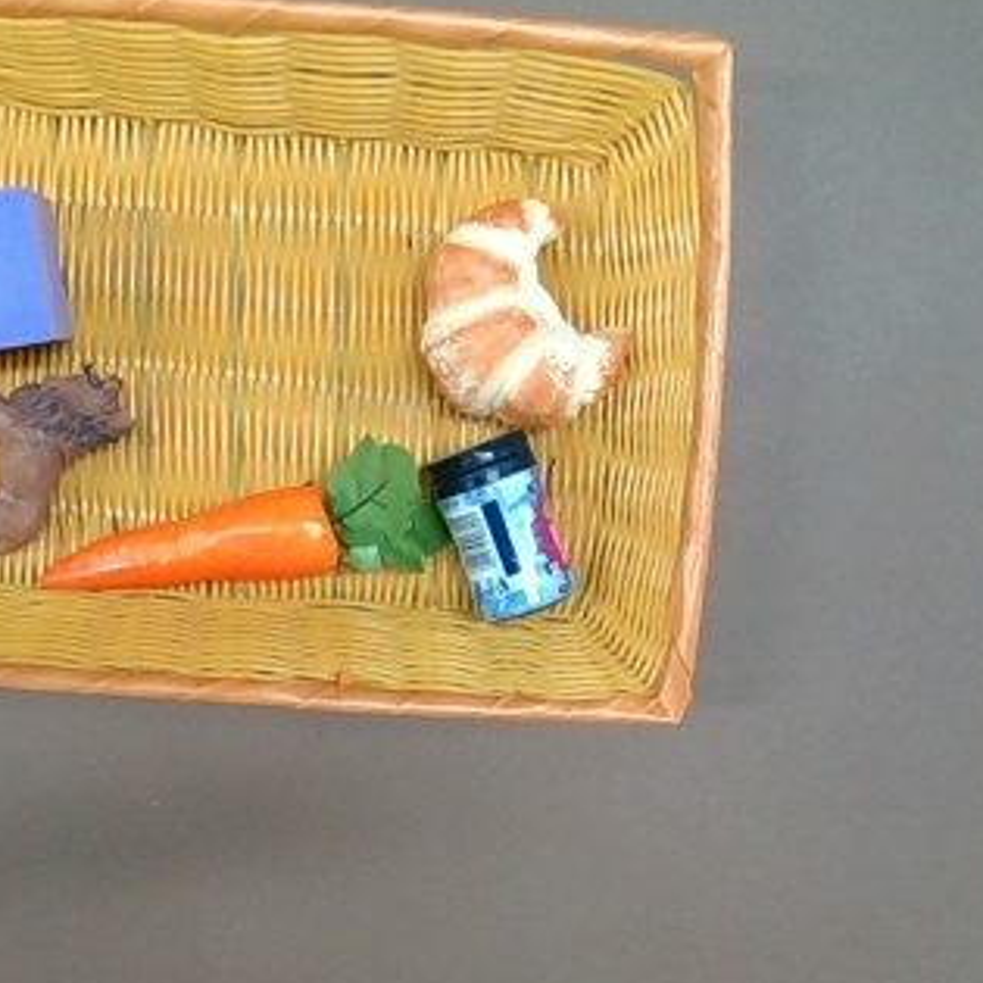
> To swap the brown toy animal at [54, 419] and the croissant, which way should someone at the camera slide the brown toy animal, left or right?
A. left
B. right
B. right
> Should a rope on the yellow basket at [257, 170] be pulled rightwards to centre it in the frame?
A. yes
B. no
A. yes
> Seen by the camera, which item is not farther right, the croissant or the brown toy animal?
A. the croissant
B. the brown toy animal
B. the brown toy animal
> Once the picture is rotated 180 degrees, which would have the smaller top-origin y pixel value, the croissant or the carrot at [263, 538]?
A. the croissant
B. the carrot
B. the carrot
